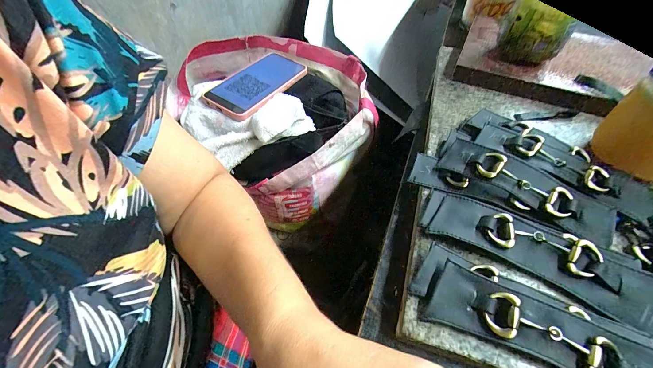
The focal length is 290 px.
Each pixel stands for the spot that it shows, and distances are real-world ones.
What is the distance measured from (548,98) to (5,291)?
48.2cm

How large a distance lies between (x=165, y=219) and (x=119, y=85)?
0.11 m

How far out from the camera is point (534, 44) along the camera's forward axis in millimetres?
322

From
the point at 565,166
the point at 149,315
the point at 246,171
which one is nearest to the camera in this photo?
the point at 149,315

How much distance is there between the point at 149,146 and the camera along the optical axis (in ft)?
0.68

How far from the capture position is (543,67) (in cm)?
33.8

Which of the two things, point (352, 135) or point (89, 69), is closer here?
point (89, 69)

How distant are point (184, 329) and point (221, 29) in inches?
26.33

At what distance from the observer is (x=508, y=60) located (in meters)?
0.35

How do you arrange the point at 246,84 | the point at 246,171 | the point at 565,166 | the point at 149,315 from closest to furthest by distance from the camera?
the point at 149,315 → the point at 565,166 → the point at 246,171 → the point at 246,84

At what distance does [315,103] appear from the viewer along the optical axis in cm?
42.8

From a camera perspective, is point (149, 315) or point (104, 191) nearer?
point (104, 191)

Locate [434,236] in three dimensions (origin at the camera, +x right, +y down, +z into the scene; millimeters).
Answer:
(81, 39, 215)

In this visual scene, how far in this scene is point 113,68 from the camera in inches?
7.16

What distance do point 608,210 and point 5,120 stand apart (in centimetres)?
38.8

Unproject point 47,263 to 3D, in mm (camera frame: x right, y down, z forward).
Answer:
(-150, 43, 154)

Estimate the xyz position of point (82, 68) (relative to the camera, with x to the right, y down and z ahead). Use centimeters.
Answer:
(-14.2, -6.7, 16.6)

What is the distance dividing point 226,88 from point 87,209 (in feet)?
0.99

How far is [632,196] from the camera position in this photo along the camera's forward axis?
8.99 inches

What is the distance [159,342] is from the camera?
213 millimetres

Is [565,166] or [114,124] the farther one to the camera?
[565,166]

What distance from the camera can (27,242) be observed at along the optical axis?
147 mm

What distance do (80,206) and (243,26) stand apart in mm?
740
